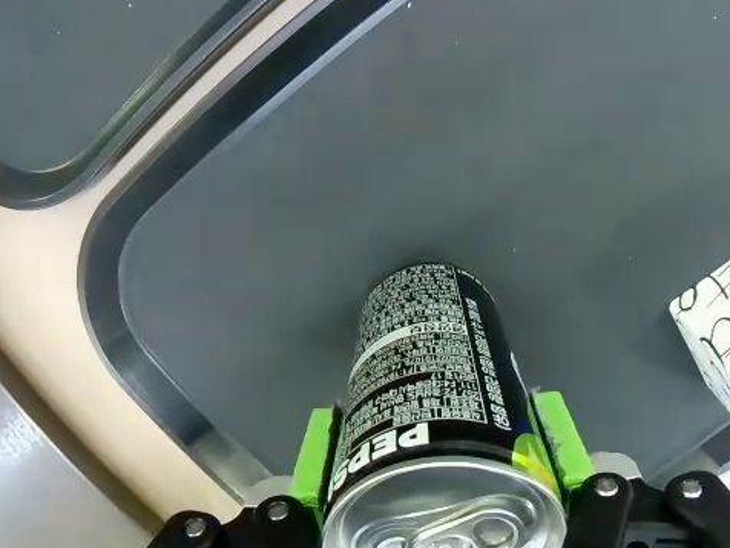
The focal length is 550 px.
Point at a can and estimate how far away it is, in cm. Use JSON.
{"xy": [445, 516], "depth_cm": 9.8}
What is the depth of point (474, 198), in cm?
19.9
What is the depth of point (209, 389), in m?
0.227
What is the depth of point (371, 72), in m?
0.184
